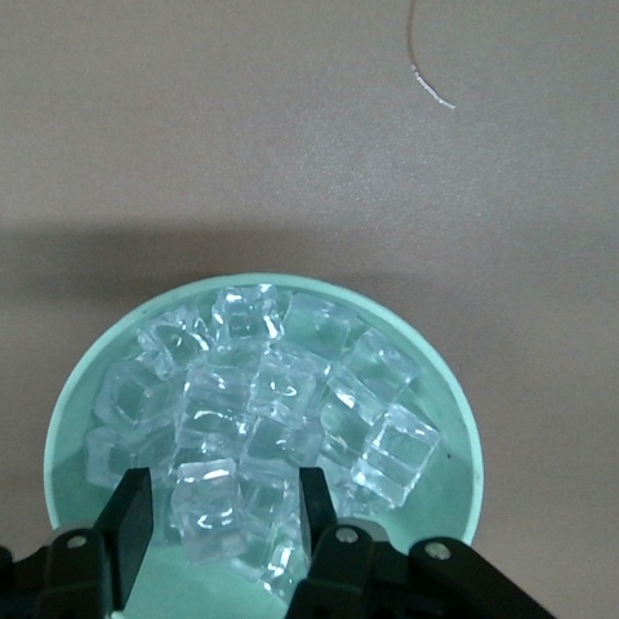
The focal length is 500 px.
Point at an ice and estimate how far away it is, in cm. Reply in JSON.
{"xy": [206, 502], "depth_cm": 16.7}
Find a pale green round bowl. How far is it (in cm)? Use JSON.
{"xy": [444, 502], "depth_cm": 16.0}
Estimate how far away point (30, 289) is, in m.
0.197
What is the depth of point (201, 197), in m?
0.188
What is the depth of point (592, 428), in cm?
20.1
